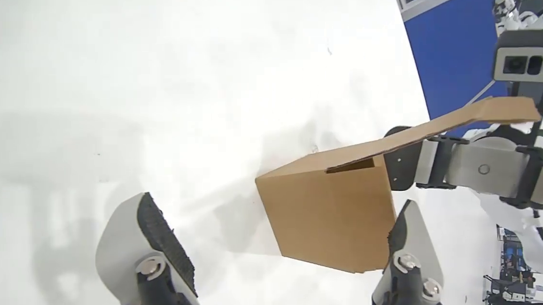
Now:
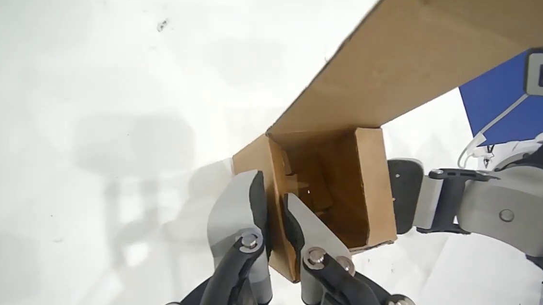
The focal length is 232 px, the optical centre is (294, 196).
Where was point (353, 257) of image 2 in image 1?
hidden
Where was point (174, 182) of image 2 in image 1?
[212, 137]
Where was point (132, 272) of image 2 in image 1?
[174, 218]
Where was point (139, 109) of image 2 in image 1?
[183, 64]
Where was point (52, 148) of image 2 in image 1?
[103, 86]
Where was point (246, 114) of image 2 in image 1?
[269, 85]
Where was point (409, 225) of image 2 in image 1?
[411, 182]
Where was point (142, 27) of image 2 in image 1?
out of view
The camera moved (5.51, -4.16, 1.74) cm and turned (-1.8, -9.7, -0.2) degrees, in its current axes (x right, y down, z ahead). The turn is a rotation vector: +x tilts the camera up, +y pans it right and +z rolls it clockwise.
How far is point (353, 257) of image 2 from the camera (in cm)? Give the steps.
In image 1: hidden, so can't triangulate
Depth by eye ~ 27.3 cm
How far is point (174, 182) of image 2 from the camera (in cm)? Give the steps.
In image 1: (212, 137)
Lens distortion: small
Corrected for the turn = (212, 137) rotated by (1.8, 9.7, 0.2) degrees = (254, 132)
Parallax in x = 254 - 174 = 80 px
Pixels from centre = 254 - 294 = -40 px
Depth = (focal length * move right - pixels from centre * move ahead) / parallax = (232 * 5.51 - (-40) * 1.74) / 80 = (1278.32 - (-69.6)) / 80 = 1347.92 / 80 = 16.8 cm
